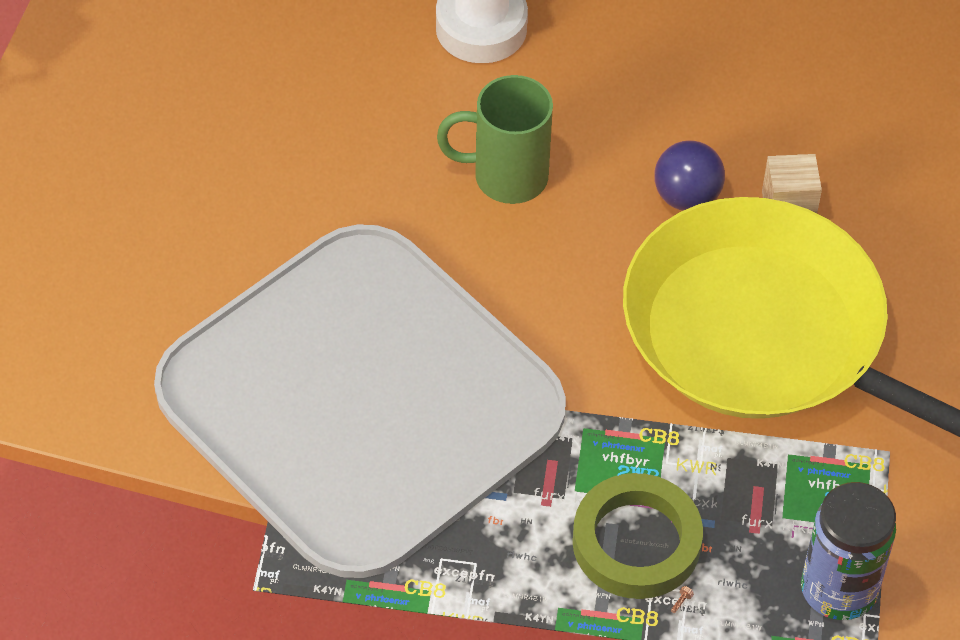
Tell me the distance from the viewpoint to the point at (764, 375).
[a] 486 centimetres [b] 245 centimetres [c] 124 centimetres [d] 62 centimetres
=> [b] 245 centimetres
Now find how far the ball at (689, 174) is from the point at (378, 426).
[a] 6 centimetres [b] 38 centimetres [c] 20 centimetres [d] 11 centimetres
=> [b] 38 centimetres
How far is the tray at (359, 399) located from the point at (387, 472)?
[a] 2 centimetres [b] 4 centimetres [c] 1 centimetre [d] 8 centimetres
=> [d] 8 centimetres
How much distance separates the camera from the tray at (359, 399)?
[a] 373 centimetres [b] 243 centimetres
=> [b] 243 centimetres
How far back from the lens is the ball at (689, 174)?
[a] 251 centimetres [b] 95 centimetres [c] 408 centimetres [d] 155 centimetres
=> [a] 251 centimetres
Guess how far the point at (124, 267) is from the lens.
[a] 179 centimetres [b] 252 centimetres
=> [b] 252 centimetres
